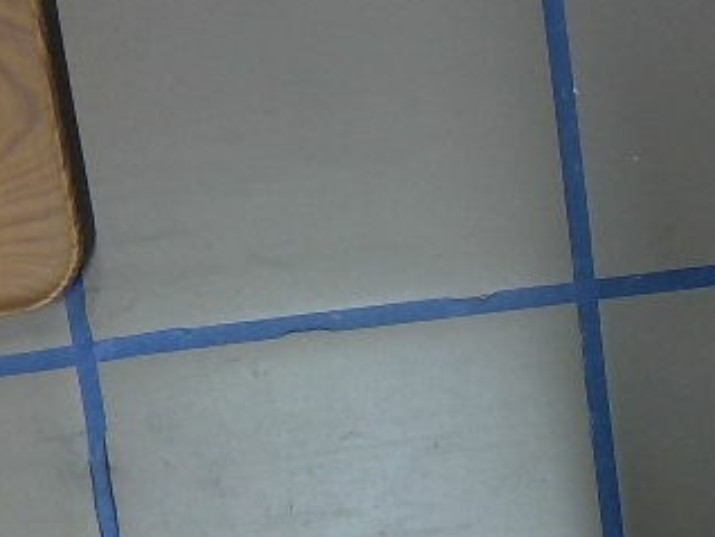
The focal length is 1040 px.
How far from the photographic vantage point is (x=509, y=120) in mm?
482

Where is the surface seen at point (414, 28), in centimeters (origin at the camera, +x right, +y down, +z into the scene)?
(2.7, -11.1, 48.9)

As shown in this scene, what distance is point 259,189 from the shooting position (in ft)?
1.653

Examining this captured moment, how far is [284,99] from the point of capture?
501 millimetres

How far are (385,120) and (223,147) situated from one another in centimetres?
7.7

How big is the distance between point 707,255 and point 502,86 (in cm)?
12.3

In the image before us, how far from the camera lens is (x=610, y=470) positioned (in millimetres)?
477

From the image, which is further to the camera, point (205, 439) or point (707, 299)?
point (205, 439)

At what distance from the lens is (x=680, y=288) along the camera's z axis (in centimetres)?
47.0

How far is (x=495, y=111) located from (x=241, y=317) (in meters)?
0.155

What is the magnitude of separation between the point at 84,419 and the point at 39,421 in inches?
0.87

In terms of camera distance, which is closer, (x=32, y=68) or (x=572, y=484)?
(x=572, y=484)

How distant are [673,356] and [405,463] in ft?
0.449

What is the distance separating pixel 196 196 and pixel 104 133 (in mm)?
52

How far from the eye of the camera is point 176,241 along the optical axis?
1.677 ft

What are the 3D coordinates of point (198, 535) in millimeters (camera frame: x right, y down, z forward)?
(-76, 130, 513)

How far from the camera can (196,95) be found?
508 millimetres

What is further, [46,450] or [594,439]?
[46,450]

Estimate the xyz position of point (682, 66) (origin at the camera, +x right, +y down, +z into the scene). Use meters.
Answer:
(0.149, -0.093, 0.468)

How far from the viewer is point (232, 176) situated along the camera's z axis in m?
0.506

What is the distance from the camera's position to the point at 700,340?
469 mm
